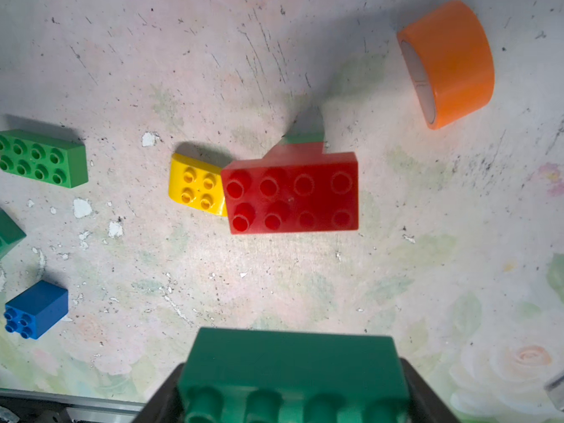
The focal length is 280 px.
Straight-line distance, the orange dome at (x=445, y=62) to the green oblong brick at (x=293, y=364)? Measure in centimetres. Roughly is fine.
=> 16 centimetres
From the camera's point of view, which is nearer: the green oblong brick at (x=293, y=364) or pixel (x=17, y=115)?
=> the green oblong brick at (x=293, y=364)
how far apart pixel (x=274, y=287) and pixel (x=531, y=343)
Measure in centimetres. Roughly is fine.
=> 23 centimetres
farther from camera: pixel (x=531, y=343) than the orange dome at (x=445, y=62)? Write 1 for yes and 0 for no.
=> 1
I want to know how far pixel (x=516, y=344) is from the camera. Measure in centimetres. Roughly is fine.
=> 25 centimetres
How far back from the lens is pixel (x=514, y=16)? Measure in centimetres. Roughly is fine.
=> 17 centimetres
